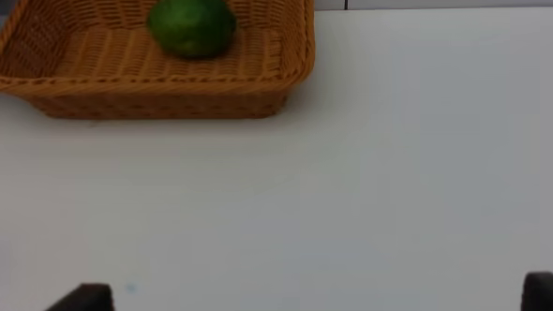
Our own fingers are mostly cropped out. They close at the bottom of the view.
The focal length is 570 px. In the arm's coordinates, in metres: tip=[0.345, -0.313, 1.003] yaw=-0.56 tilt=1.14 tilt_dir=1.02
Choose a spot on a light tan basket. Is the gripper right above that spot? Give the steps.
Light tan basket: pixel (151, 95)
Spot straight below the gripper: below the picture
Offset right in the picture ~ -0.127 m
Offset up in the picture ~ 0.323 m
Picture right, in the arm's axes = (cos(yaw), sin(yaw)) = (cos(-0.56), sin(-0.56)) = (0.847, -0.531)
Picture up, in the arm's axes = (-sin(yaw), cos(yaw)) = (0.531, 0.847)
Move = offset right * picture right + offset up * picture up = -0.127 * (0.847, -0.531) + 0.323 * (0.531, 0.847) = (0.064, 0.341) m
Target = tip + move = (0.345, -0.313) + (0.064, 0.341) = (0.409, 0.028) m
Length of the move = sqrt(0.064**2 + 0.341**2) = 0.347 m
Lined up (within 0.02 m)? 0.347 >= 0.02, so no
